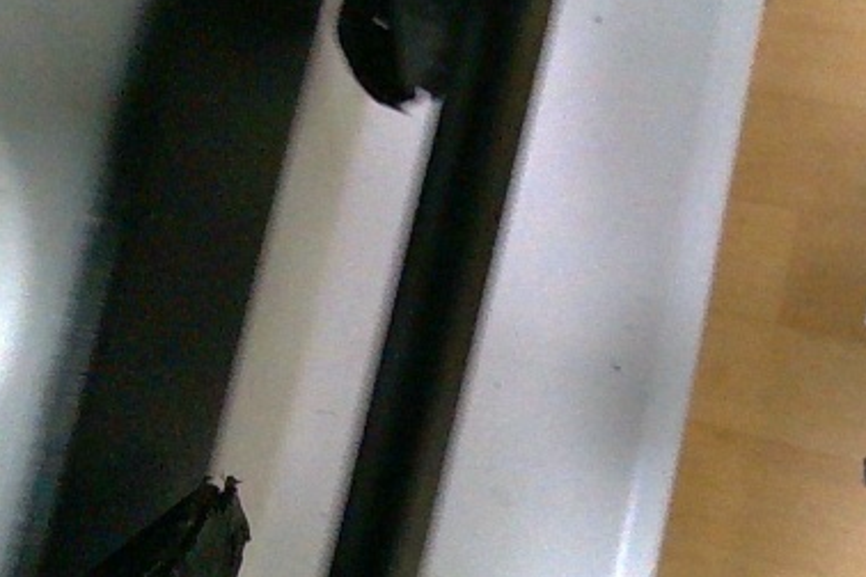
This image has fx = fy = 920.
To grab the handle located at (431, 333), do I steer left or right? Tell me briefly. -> Easy: left.
